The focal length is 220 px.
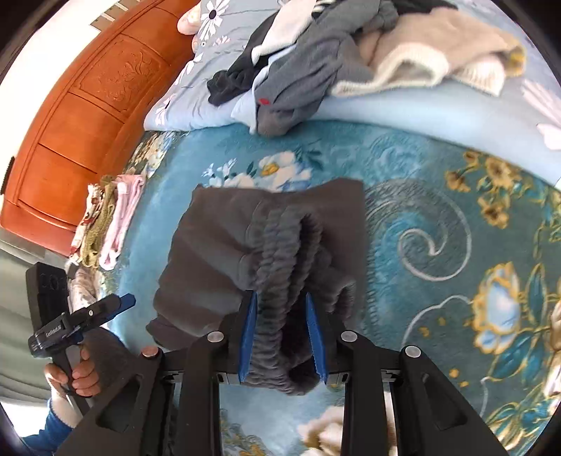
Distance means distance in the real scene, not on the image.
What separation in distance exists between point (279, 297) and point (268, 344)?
30 mm

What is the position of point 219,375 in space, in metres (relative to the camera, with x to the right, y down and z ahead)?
(-0.021, 0.048, 0.064)

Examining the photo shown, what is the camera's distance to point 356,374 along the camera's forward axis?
0.055 meters

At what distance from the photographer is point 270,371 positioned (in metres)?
0.118

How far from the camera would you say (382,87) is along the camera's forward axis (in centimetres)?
18.1

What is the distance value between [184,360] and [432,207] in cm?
23.4

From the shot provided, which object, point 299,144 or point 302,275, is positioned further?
point 299,144

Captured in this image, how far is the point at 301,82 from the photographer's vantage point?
0.204m

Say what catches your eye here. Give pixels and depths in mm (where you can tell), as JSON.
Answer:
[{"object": "wooden headboard", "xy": [81, 116]}, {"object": "bunched elastic waistband", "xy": [284, 253], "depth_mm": 136}, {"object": "pants", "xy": [217, 246]}]

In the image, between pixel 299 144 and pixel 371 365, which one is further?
pixel 299 144

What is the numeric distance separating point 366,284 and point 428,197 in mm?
113

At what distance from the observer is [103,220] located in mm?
469

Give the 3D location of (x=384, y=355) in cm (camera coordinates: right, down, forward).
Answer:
(4.1, 4.5, 6.8)

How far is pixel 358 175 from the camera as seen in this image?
0.228 meters

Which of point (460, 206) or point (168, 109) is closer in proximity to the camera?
point (460, 206)

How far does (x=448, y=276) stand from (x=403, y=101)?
0.197m

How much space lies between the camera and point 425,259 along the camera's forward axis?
0.553 feet

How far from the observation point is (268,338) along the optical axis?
4.68 inches
